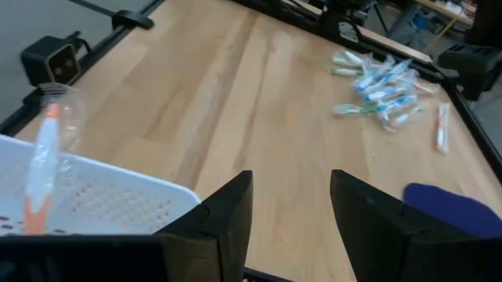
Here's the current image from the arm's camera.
<question>Tell me the end-effector-frame translation to the orange toothbrush near <40, 179>. Give it in cm.</question>
<answer>It's 15.3cm to the left, 2.9cm down and 5.0cm forward.</answer>
<question>Sideways and up-down adjustment to point the claw at the basket near <124, 201> (cm)?</question>
<answer>12.2cm to the left and 6.7cm down should do it.</answer>
<question>Approach-axis distance from fingertips to the basket near <124, 201>, please. Give it in cm.</question>
<answer>Approx. 8.1cm.</answer>
